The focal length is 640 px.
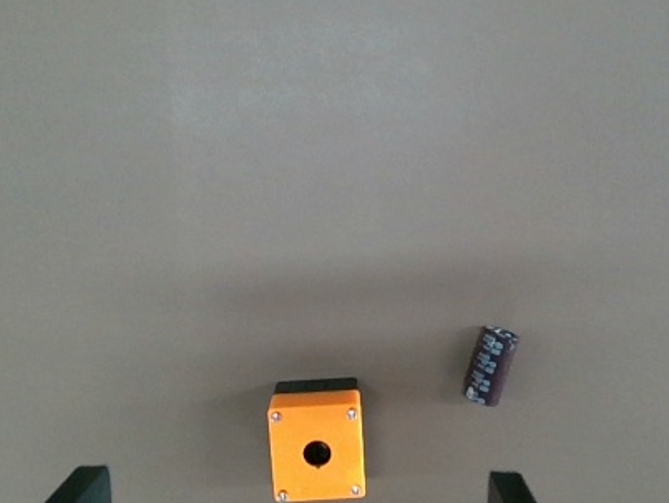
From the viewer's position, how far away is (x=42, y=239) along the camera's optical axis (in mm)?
538

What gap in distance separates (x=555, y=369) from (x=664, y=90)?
0.817 ft

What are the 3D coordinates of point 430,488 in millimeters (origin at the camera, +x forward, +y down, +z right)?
(569, 212, 86)

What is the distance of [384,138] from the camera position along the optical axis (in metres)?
0.523

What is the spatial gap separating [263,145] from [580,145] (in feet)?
0.852

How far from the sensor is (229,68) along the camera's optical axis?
516 mm

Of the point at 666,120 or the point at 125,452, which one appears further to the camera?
the point at 125,452

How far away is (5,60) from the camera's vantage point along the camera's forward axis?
1.693ft

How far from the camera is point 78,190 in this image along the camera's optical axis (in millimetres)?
531

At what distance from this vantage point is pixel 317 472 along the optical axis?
509 millimetres

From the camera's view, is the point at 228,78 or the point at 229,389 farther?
the point at 229,389

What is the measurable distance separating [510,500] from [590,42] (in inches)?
18.52

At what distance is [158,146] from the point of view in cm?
52.5

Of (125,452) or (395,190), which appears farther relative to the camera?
(125,452)

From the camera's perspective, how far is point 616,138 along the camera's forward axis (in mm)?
522

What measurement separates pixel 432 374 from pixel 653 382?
19.4 cm

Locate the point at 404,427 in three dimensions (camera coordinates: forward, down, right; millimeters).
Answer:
(561, 154, 61)

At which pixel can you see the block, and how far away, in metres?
(488,366), 0.530 metres

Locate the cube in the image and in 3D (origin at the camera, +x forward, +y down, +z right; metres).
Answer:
(317, 445), at (0.520, 0.157, -0.013)
